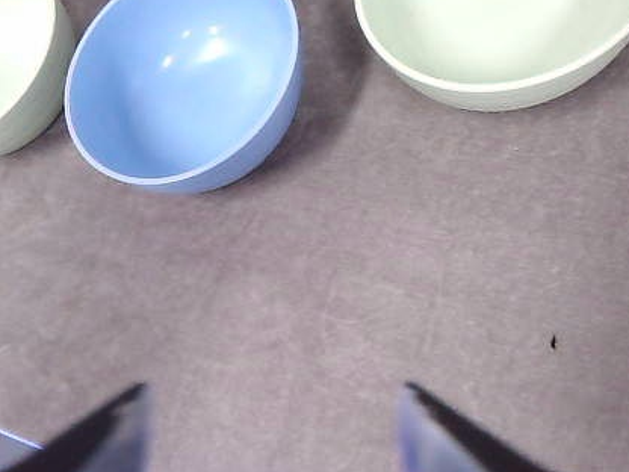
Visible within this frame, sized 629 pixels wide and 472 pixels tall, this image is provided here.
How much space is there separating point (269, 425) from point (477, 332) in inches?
4.31

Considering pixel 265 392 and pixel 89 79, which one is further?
pixel 89 79

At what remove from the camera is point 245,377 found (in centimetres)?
34.4

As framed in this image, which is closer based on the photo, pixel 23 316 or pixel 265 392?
pixel 265 392

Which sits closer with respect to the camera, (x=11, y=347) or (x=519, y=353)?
(x=519, y=353)

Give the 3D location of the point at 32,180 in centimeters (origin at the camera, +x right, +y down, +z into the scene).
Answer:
(-18.3, -3.6, 43.6)

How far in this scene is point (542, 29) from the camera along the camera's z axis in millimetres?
361

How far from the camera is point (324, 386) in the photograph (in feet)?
1.08

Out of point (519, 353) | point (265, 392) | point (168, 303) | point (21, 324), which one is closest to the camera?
point (519, 353)

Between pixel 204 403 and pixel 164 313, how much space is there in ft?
0.19

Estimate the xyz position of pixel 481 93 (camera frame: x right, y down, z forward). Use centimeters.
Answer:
(7.1, -6.1, 29.9)

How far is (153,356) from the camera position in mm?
364

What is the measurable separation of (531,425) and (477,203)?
108mm

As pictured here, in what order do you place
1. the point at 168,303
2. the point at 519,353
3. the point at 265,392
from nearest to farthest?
1. the point at 519,353
2. the point at 265,392
3. the point at 168,303

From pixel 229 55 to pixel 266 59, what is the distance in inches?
1.16

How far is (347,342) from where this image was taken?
0.34 meters

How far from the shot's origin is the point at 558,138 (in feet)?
1.12

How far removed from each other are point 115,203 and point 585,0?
0.28 metres

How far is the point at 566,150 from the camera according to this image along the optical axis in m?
0.34

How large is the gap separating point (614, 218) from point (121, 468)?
0.898 feet

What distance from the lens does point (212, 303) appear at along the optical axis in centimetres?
36.5

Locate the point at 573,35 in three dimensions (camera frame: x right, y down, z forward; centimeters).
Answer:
(12.7, -9.8, 35.0)

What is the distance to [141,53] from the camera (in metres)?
0.41
